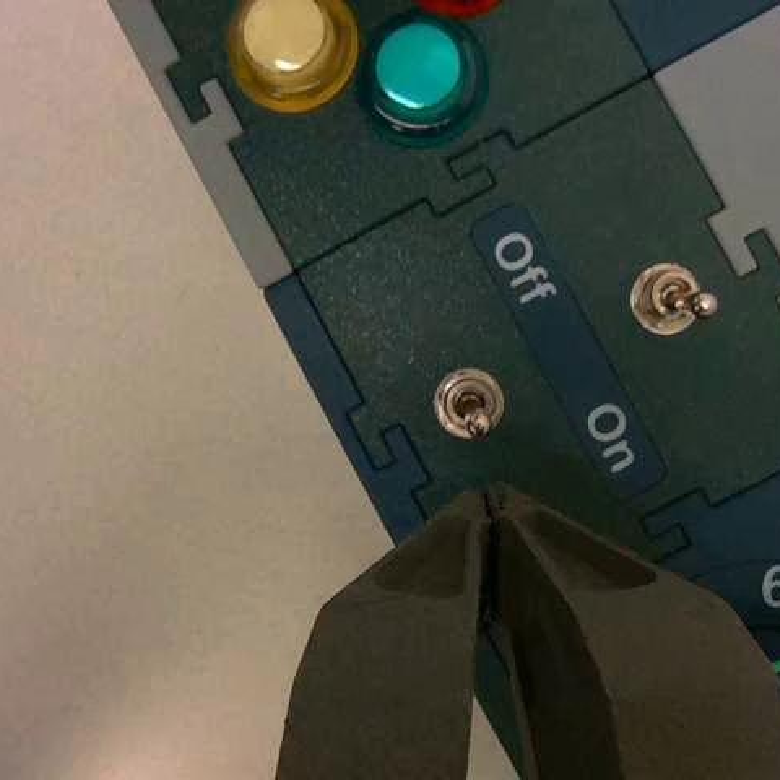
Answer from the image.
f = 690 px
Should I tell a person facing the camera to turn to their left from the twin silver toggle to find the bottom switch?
No
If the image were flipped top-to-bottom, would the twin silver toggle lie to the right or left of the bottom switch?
Right
